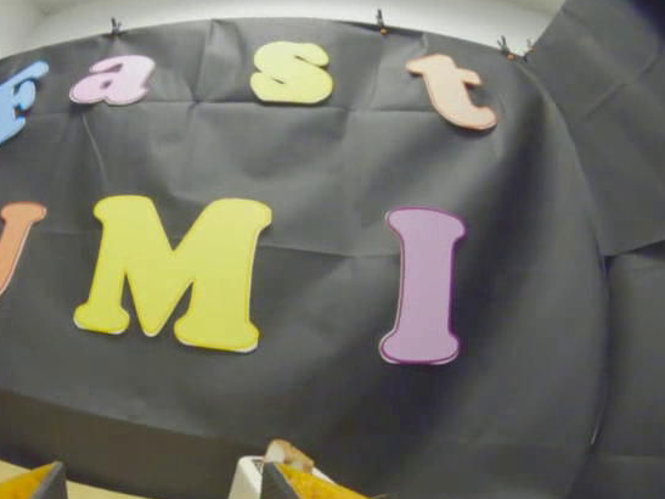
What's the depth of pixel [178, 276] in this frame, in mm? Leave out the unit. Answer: 676
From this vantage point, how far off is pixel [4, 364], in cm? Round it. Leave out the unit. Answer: 55
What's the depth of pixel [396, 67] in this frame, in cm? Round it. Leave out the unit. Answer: 92
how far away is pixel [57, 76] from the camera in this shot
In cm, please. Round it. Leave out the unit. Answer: 94
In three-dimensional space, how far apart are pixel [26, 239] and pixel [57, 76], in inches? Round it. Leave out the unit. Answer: 27
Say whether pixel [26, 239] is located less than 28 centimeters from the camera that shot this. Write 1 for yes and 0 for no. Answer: 0
